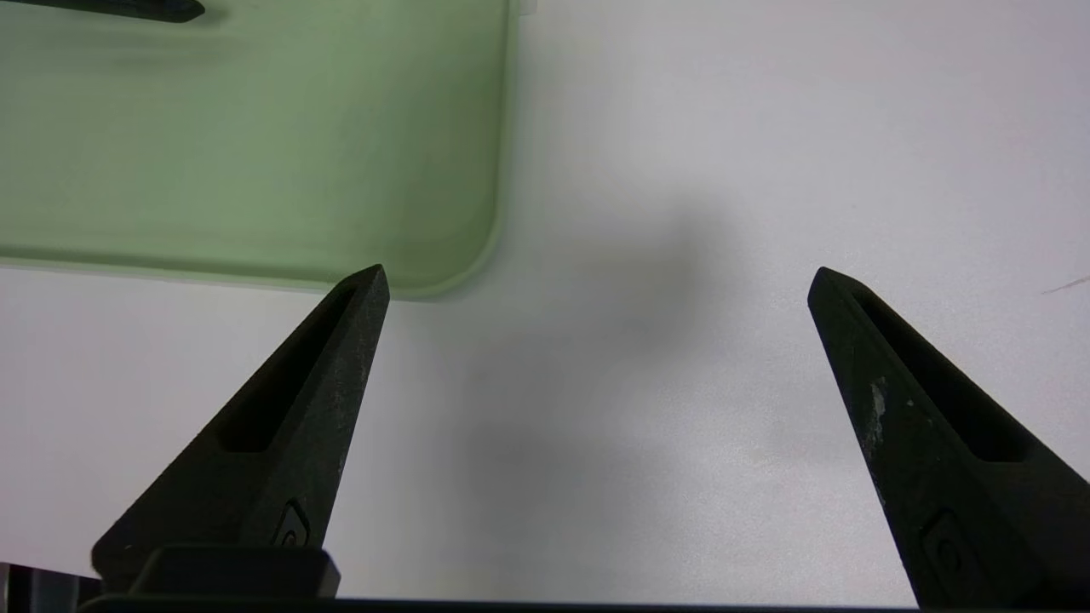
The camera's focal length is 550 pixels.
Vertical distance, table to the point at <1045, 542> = 6 in
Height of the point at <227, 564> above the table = 6 in
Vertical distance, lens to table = 8 in
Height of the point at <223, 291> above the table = 0 in
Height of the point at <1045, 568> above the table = 6 in
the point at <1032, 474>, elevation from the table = 5 in
